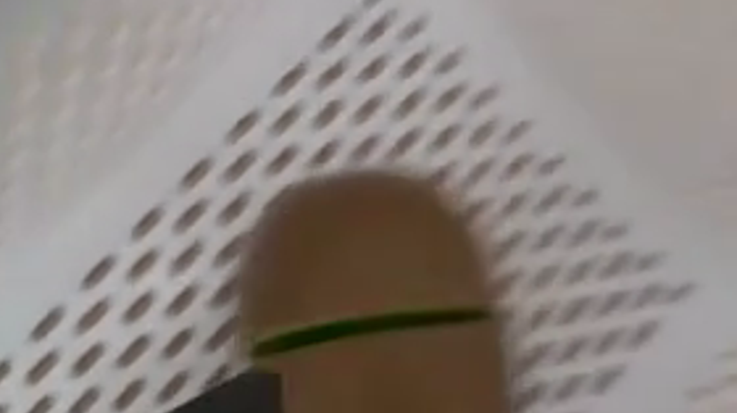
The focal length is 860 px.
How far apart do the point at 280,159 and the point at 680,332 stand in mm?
103

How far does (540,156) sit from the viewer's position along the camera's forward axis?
0.652ft

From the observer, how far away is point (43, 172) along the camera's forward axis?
17.2 centimetres

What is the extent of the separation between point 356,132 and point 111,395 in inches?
3.01

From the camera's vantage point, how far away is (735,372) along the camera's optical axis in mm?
198

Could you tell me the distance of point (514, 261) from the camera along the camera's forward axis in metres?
0.20

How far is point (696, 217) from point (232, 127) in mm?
110

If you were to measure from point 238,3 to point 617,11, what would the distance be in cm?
8.8

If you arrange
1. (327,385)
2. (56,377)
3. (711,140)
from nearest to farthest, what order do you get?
(327,385)
(56,377)
(711,140)

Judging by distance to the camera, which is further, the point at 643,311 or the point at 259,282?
the point at 643,311

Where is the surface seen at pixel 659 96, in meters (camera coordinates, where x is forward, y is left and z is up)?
(0.202, -0.071, 0.027)

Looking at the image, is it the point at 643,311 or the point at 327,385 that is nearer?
the point at 327,385

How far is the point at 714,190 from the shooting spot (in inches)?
7.90

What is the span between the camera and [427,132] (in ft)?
0.64

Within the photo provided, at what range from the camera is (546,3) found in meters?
0.20

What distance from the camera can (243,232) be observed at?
0.626 ft

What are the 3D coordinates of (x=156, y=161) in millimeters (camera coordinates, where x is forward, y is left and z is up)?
(189, 44, 9)

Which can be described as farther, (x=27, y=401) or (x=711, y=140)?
(x=711, y=140)

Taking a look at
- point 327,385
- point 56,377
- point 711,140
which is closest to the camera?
point 327,385

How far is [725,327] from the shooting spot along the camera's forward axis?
0.653ft

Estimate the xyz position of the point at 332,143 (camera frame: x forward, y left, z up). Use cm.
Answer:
(19.4, 0.7, 1.4)

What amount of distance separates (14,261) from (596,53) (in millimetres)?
136
